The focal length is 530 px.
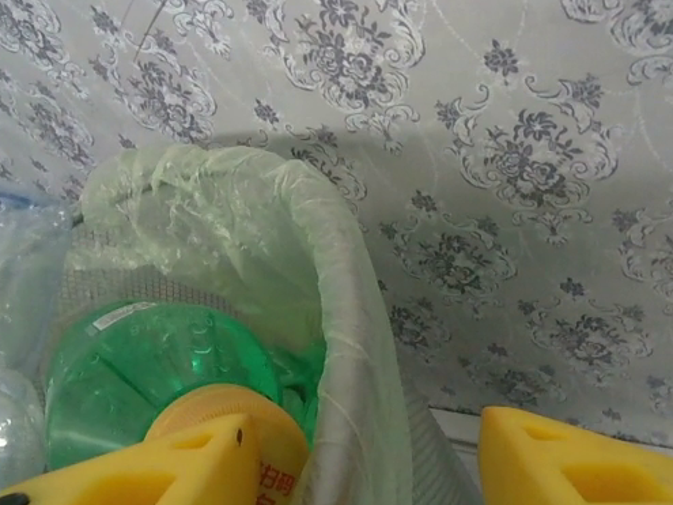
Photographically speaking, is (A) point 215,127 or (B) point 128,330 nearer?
(B) point 128,330

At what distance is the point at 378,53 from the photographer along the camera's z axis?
0.664ft

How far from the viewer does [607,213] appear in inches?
8.47

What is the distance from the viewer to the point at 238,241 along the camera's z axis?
0.703 feet

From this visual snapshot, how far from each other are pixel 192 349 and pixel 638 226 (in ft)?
0.594

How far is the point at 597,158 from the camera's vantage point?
19.7 centimetres

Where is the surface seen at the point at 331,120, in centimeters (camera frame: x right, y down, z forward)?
(-0.2, -6.0, 24.0)

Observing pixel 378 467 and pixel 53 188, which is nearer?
pixel 378 467

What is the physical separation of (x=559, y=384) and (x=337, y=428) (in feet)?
0.916

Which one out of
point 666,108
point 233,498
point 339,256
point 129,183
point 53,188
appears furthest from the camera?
point 53,188

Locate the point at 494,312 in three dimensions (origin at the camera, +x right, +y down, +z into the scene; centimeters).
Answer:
(9.1, 3.4, 30.3)

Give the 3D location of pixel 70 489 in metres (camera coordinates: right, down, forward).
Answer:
(-0.033, 0.029, 0.068)

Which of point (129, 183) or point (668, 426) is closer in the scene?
point (129, 183)

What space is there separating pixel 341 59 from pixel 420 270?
0.133m

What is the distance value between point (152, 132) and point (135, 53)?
5.4cm

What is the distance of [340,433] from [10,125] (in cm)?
36.9

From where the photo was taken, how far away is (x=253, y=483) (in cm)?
9.4

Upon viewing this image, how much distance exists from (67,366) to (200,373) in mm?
37

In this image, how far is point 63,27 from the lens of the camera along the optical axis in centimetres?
26.6

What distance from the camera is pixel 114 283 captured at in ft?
0.789

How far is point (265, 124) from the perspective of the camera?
0.260 metres

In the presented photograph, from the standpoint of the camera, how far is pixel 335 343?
0.112m

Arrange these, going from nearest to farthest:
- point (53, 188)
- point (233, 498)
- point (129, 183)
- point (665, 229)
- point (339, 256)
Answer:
point (233, 498) < point (339, 256) < point (665, 229) < point (129, 183) < point (53, 188)
